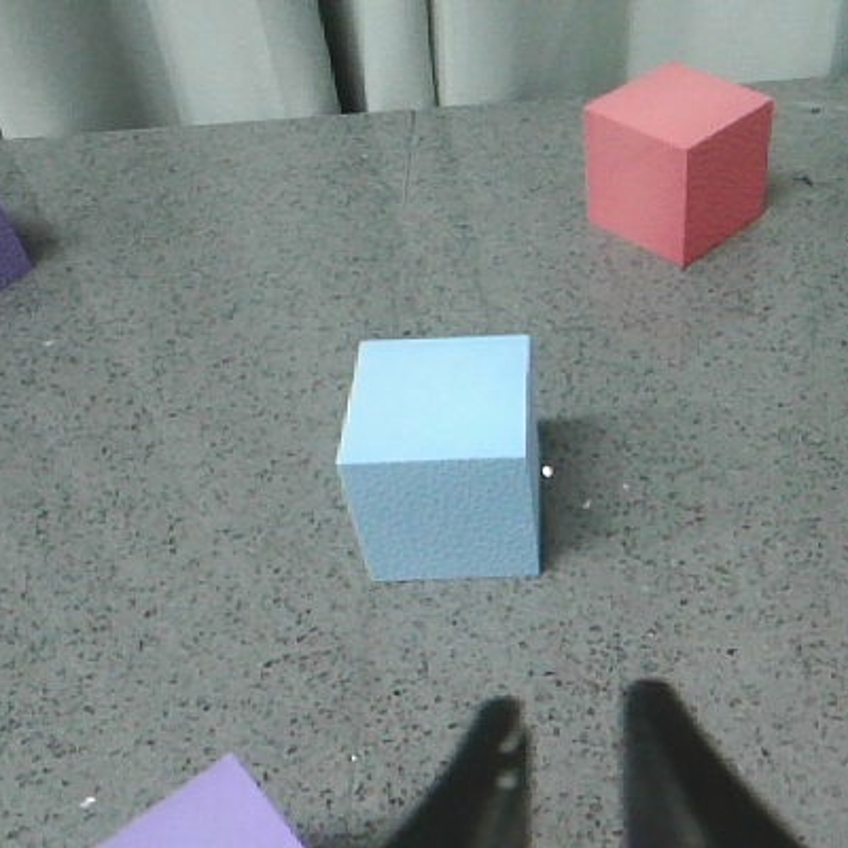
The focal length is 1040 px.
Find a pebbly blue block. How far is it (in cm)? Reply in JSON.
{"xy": [437, 454], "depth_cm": 32.5}
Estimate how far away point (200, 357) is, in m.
0.460
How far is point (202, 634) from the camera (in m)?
0.356
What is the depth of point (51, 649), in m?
0.355
